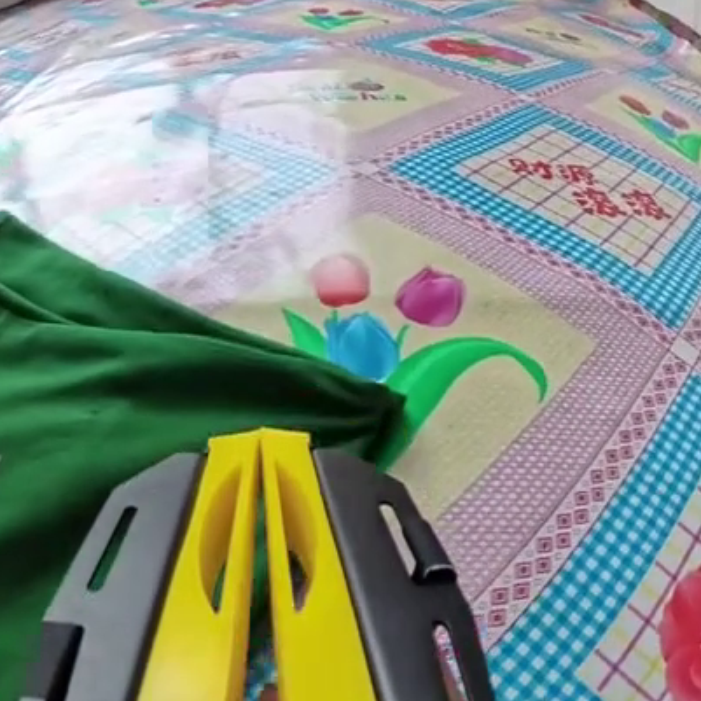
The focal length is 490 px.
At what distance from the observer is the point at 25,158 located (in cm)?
58.5

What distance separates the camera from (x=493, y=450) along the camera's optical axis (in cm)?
31.2

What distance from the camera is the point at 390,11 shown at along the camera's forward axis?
1.006m

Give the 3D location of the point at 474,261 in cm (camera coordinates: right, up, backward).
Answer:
(10.8, 7.9, -42.8)

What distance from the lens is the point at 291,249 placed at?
0.430m

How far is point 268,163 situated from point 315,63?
0.342 meters

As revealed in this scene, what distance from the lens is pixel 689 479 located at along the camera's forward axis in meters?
0.307

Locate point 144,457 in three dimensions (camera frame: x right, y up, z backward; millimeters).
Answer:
(-123, -61, -272)

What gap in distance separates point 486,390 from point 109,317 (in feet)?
0.937

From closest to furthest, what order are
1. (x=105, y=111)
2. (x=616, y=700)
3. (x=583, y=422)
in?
(x=616, y=700) < (x=583, y=422) < (x=105, y=111)

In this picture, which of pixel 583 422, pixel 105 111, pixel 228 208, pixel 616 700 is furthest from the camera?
pixel 105 111

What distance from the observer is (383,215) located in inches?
18.35

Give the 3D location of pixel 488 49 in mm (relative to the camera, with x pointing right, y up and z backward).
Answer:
(269, 562, -838)

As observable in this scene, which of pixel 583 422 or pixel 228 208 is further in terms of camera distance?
pixel 228 208

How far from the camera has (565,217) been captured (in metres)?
0.487

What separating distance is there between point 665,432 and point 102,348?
1.362 feet

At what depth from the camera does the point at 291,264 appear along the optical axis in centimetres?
41.7

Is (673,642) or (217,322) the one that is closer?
(673,642)

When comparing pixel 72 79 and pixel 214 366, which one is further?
pixel 72 79

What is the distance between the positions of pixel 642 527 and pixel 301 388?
24.3 cm

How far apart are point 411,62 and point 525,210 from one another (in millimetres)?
435

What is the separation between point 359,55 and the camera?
2.543 feet

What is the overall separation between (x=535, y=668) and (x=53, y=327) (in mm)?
403
